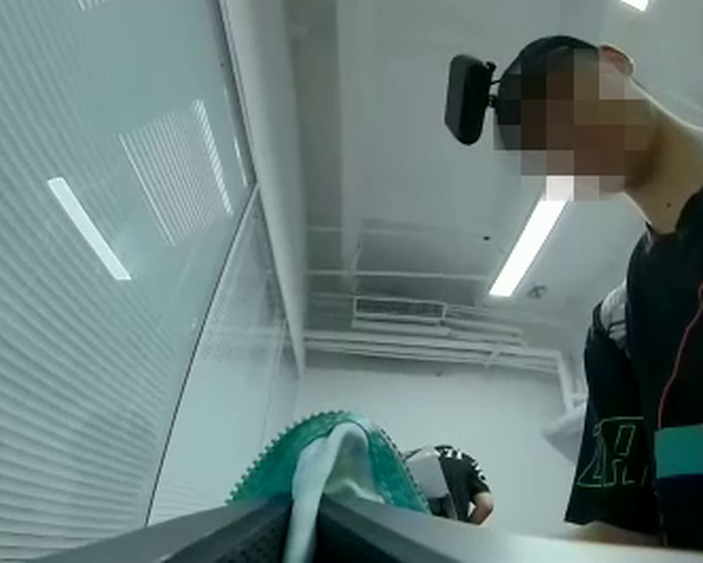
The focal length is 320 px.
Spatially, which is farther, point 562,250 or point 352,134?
point 562,250

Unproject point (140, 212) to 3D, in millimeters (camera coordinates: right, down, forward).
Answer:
(-459, -169, 618)

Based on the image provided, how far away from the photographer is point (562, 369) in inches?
123.43

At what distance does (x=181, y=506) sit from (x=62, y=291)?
726mm

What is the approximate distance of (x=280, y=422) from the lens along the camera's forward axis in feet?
7.183

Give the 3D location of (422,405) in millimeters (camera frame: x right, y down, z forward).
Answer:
(752, 1239, 3122)

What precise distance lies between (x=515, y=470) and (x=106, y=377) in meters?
3.495

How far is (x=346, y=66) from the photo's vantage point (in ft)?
6.340

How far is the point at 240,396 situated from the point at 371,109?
199.4cm

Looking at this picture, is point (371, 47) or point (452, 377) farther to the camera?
point (452, 377)

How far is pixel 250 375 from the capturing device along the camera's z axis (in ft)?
4.746

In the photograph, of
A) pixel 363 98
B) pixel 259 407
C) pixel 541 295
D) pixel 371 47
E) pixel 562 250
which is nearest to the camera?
pixel 259 407

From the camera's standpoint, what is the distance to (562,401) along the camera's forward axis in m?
3.310

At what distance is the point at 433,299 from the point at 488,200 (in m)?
1.226

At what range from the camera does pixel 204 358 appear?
0.927m

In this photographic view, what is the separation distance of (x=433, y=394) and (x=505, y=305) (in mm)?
1203

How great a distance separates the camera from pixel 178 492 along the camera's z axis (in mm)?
702

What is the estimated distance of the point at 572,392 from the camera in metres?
2.992

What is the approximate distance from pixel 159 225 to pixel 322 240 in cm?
228.5

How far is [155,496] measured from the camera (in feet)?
1.943

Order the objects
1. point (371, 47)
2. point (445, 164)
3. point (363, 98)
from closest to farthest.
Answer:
point (371, 47), point (363, 98), point (445, 164)

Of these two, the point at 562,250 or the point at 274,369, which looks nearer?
the point at 274,369

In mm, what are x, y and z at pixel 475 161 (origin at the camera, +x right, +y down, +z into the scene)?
(937, -903, 2377)
